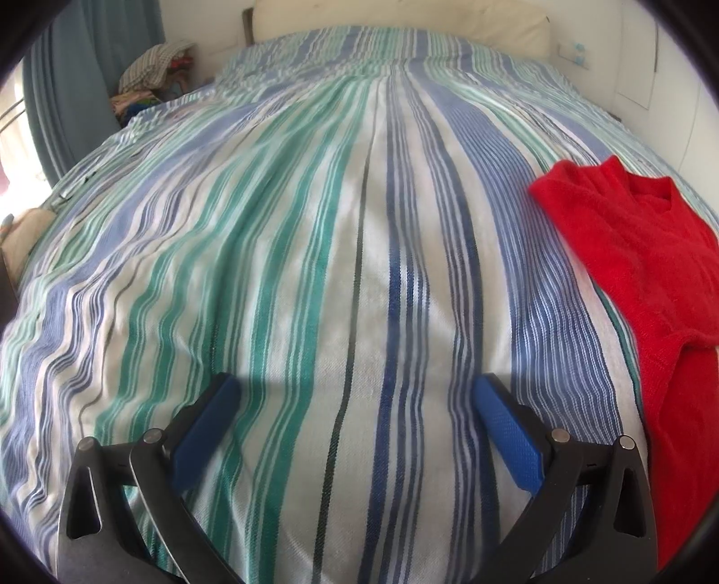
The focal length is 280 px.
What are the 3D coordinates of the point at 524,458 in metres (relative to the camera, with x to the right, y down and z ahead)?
(0.044, 0.043, 0.055)

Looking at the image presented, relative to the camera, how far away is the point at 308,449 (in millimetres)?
73

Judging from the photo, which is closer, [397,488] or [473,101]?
[397,488]

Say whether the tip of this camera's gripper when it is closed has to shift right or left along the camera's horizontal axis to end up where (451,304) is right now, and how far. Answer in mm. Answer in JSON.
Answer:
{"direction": "right", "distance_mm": 36}

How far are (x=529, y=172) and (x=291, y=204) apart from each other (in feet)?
0.561

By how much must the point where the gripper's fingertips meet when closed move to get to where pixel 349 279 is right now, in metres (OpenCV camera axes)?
(-0.003, -0.042, -0.019)

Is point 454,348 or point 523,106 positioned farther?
point 523,106

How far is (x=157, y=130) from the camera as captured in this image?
0.421 m

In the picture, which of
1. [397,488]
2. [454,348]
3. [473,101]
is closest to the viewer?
[397,488]

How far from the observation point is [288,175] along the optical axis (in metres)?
0.166

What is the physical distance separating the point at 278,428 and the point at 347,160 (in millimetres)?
168

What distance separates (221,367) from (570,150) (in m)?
0.362

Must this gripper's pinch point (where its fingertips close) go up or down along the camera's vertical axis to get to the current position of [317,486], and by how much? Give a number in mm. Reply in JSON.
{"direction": "down", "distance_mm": 19}

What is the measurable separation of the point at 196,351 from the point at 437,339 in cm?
9.0

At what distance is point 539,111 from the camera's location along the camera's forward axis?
0.302 metres

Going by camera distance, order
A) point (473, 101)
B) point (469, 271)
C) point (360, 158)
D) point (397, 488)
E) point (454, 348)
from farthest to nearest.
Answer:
1. point (473, 101)
2. point (360, 158)
3. point (469, 271)
4. point (454, 348)
5. point (397, 488)

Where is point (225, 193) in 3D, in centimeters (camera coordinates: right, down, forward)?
(-8.7, -6.9, 15.9)

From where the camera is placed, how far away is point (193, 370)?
88 millimetres

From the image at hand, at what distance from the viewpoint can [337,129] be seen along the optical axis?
0.218m

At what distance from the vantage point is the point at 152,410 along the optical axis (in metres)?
0.077

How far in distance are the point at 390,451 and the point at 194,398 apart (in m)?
0.069

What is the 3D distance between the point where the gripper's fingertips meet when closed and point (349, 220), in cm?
7.3

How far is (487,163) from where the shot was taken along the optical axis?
170mm

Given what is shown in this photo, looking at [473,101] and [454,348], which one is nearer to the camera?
[454,348]

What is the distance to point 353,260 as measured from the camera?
0.118 m

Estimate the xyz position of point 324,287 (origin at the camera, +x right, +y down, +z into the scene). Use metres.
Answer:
(-0.013, -0.004, 0.109)

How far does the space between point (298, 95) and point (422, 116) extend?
233 millimetres
